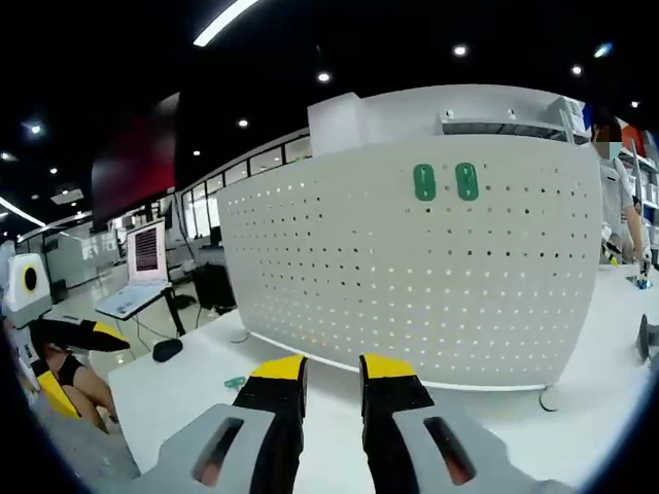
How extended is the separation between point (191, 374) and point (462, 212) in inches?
22.48

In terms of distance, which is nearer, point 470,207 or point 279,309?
point 470,207

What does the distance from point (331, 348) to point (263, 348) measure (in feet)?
0.60

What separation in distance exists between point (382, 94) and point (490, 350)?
3.07 metres

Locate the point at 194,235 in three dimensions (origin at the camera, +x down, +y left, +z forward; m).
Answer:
(-0.548, 3.950, 5.289)

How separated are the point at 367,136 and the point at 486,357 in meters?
2.82

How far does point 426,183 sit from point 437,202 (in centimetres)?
2.5

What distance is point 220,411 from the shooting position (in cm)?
5.0

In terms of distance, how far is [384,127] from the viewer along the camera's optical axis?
237.3 cm

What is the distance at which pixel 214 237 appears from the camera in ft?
8.79

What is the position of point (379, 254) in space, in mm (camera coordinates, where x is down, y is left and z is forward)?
(0, -62, 288)

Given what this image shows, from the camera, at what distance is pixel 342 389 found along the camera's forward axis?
1.051 feet

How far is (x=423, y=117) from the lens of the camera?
6.915ft

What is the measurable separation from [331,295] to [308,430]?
0.22 metres

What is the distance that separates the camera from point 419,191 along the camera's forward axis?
0.24 metres

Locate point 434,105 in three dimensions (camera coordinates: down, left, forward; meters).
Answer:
(-1.828, -1.239, 1.998)

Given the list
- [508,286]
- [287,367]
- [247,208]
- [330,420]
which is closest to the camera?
[287,367]

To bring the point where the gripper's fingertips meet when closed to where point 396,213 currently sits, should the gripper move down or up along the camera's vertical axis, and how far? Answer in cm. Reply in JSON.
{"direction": "up", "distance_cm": 10.7}

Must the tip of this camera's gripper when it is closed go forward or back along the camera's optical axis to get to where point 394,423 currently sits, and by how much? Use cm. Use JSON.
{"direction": "back", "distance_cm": 7.9}

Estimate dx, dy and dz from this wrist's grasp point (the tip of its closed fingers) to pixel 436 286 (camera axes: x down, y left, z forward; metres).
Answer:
(-0.014, -0.122, 0.130)

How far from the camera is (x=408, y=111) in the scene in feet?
7.14

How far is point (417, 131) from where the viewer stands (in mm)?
2194

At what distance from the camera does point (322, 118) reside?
2.50 m

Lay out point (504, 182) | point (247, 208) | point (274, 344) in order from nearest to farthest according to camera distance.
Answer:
point (504, 182) < point (247, 208) < point (274, 344)

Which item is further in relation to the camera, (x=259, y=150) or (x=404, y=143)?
(x=259, y=150)

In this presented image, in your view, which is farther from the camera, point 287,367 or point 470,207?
point 470,207

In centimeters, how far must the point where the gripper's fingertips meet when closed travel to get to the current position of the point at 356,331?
22.6
